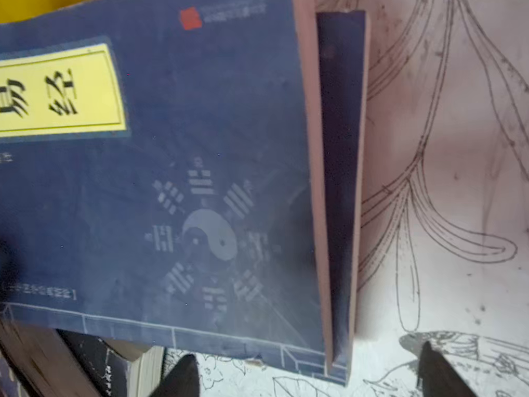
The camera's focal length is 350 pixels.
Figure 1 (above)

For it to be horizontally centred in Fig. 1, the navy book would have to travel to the right.
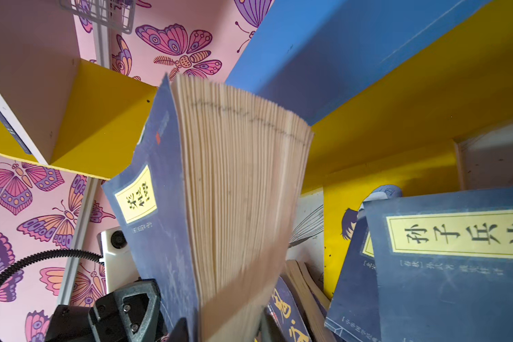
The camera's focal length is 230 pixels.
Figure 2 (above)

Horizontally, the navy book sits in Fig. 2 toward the right.
